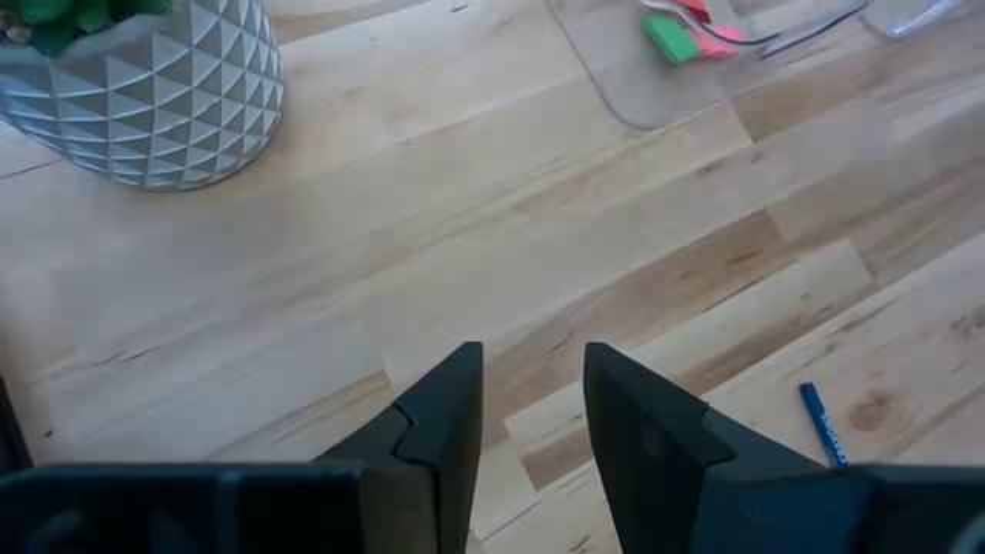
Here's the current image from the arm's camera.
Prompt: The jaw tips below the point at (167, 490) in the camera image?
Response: No.

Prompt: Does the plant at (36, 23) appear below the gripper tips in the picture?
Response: No.

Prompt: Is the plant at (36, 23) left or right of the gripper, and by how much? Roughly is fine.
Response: Left by 16 cm.

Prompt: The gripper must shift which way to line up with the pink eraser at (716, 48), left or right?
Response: Right.

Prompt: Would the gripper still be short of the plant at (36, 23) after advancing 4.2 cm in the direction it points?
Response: Yes.

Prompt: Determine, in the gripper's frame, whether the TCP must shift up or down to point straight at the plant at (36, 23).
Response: Up.

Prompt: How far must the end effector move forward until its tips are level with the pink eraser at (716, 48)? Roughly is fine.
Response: 29 cm.

